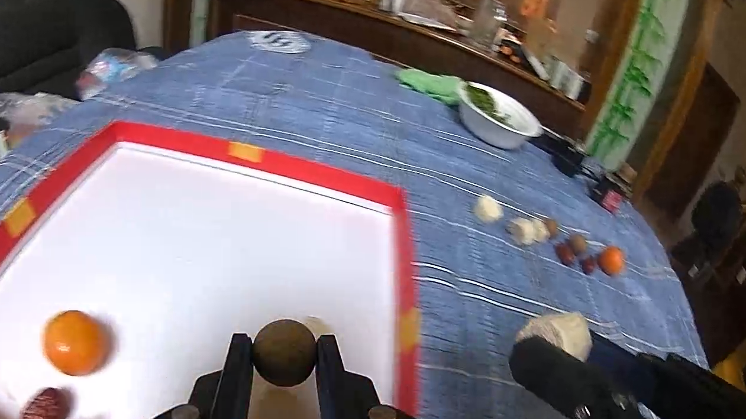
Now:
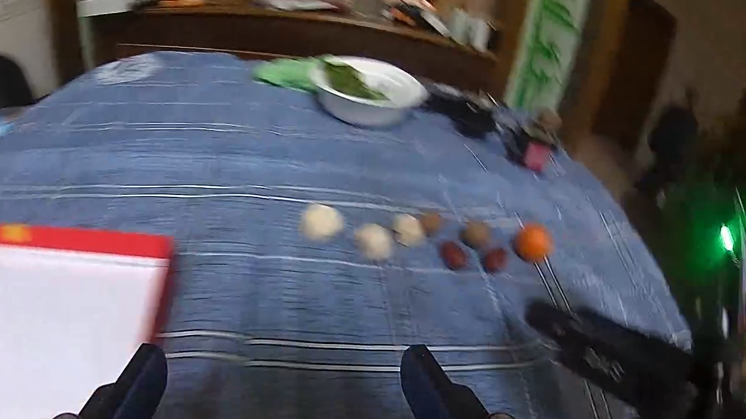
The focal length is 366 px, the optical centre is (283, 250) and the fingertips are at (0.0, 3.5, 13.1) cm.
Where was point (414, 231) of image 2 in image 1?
[544, 232]
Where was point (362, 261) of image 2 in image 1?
[512, 243]
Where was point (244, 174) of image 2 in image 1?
[417, 157]
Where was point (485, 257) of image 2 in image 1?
[582, 262]
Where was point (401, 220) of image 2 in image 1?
[536, 221]
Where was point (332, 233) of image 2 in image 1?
[496, 218]
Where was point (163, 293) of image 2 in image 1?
[404, 229]
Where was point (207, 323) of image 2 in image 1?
[428, 259]
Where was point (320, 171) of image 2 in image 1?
[471, 171]
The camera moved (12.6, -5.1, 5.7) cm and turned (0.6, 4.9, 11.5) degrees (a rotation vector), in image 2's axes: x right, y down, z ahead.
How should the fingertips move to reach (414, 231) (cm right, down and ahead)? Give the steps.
Match in image 1: (544, 232)
Lens distortion: too large to triangulate
Depth ≈ 25.8 cm
Right of the camera ≈ 9.7 cm
Down from the camera ≈ -1.4 cm
Offset = (right, down, depth) − fingertips = (9.7, -1.4, 25.8) − (0.0, 3.5, 13.1) = (9.7, -4.9, 12.7) cm
Between the fingers? no
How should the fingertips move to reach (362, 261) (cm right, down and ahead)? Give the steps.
Match in image 1: (512, 243)
Lens distortion: too large to triangulate
Depth ≈ 24.7 cm
Right of the camera ≈ 5.5 cm
Down from the camera ≈ 0.7 cm
Offset = (right, down, depth) − fingertips = (5.5, 0.7, 24.7) − (0.0, 3.5, 13.1) = (5.5, -2.8, 11.6) cm
Between the fingers? no
